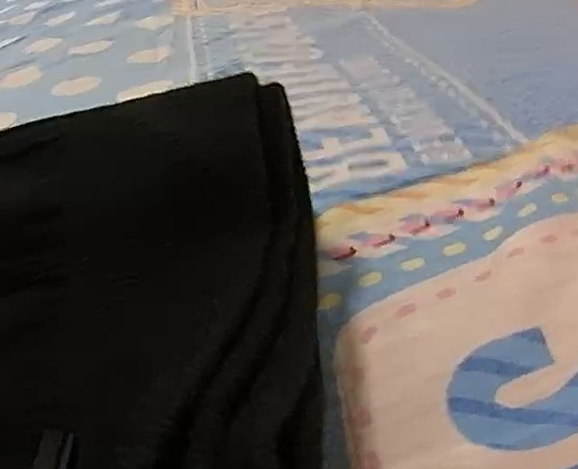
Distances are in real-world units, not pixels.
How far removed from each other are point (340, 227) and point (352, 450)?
7.8 centimetres

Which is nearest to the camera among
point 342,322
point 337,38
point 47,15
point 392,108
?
point 342,322

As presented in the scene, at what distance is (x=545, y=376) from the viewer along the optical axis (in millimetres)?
119

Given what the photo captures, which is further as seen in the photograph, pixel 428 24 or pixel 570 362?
pixel 428 24

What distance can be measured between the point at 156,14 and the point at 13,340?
1.208 ft

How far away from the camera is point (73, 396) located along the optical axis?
108 millimetres

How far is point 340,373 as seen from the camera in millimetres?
129

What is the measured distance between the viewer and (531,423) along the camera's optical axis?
4.34 inches

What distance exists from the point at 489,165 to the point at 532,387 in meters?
0.097

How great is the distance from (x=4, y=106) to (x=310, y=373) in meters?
0.273

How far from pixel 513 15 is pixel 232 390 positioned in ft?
1.338

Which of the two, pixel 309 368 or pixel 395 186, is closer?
pixel 309 368

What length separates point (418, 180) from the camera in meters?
0.191

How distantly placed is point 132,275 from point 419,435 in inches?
3.07

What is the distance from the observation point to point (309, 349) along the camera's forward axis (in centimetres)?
11.4

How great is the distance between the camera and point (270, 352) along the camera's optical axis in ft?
0.372

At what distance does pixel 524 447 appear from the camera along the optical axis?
0.106 meters

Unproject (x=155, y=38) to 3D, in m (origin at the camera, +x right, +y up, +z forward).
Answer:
(-0.087, 0.141, 0.367)

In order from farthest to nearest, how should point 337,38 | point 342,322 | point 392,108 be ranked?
point 337,38 → point 392,108 → point 342,322

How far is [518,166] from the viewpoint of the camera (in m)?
0.189

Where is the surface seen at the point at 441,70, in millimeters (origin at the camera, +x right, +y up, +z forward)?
(85, 88, 281)

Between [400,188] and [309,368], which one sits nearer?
[309,368]

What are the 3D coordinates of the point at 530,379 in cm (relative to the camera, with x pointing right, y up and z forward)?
(5.9, -3.1, 12.0)
